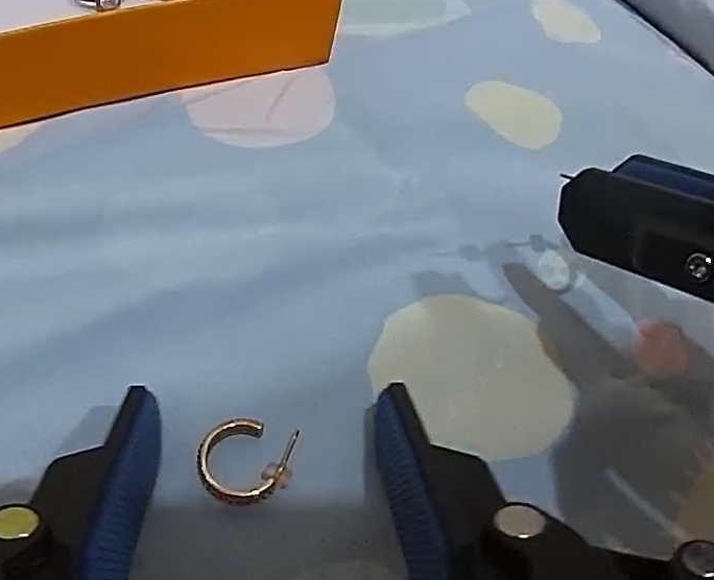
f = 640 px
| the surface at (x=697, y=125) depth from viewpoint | 9.3 in |
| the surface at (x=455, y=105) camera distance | 8.0 in |
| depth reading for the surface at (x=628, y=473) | 5.6 in |
